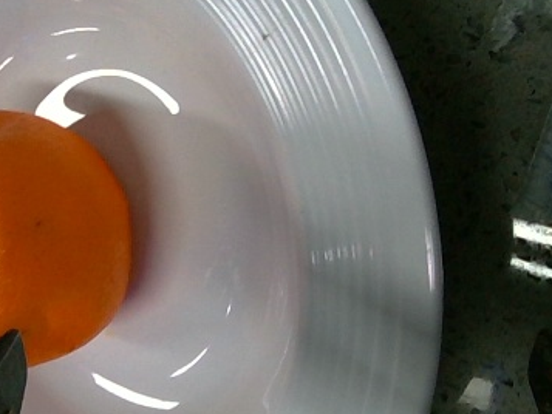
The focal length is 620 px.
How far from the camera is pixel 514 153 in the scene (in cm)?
13.2

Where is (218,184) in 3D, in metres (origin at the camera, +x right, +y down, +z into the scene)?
(-0.016, -0.006, 0.165)

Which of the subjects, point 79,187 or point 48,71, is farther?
point 48,71

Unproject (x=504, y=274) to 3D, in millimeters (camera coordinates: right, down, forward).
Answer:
(49, 14, 137)

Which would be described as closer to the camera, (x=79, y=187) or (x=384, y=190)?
(x=384, y=190)

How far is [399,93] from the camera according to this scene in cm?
10.9

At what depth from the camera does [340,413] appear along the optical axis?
0.424 feet

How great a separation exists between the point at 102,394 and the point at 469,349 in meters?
0.116

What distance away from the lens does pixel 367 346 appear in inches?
4.87

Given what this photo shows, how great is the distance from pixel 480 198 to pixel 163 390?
10.7cm

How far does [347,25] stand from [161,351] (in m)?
0.116

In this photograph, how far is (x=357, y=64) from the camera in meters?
0.111

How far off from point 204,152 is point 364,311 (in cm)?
6.6

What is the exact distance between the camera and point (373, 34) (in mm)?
109

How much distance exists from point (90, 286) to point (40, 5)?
0.276 ft

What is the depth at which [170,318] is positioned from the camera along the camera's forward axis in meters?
0.181

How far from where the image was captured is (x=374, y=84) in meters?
0.110

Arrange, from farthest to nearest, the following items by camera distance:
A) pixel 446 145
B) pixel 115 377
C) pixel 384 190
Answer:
pixel 115 377 → pixel 446 145 → pixel 384 190

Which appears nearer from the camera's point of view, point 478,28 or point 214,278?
point 478,28

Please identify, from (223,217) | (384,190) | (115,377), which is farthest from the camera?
(115,377)

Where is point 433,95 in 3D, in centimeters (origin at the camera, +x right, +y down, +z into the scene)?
(3.4, -2.4, 13.8)

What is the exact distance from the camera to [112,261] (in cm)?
16.2

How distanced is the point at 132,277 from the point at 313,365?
74 millimetres
